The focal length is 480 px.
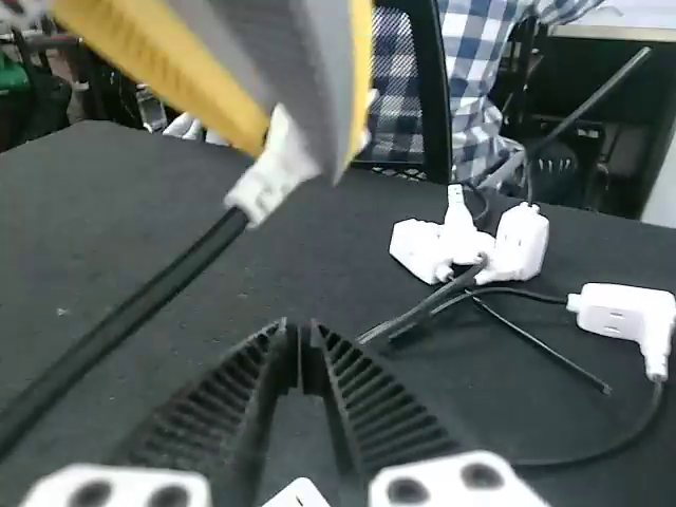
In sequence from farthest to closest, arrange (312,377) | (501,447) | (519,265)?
(519,265) > (501,447) > (312,377)

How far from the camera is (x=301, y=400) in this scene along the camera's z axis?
27.9cm

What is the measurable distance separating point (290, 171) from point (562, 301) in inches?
10.69

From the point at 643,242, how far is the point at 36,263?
1.656 ft

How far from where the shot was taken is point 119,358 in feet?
1.04

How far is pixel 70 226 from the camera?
465 mm

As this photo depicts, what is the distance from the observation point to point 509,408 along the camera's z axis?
10.47 inches

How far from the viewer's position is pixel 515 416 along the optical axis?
261mm

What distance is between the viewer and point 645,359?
0.28m

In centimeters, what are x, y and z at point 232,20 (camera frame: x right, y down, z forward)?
(-1.7, -4.0, 8.5)

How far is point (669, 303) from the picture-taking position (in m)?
0.28

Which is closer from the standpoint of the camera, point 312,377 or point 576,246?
point 312,377

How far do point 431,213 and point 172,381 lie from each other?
25.9 cm

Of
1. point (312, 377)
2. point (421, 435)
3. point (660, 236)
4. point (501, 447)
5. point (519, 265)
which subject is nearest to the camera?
point (421, 435)

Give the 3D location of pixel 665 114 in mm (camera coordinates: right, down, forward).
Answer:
(657, -262, 943)

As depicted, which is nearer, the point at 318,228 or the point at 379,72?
the point at 318,228

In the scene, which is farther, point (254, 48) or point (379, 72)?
point (379, 72)

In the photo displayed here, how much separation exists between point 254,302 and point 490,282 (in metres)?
0.17

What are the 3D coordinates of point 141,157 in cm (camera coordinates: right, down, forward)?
(-23.2, -10.9, 58.4)

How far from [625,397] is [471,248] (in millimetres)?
130

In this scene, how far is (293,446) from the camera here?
10.13 inches

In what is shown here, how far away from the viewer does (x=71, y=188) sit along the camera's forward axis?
0.53 metres

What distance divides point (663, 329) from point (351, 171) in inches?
12.53
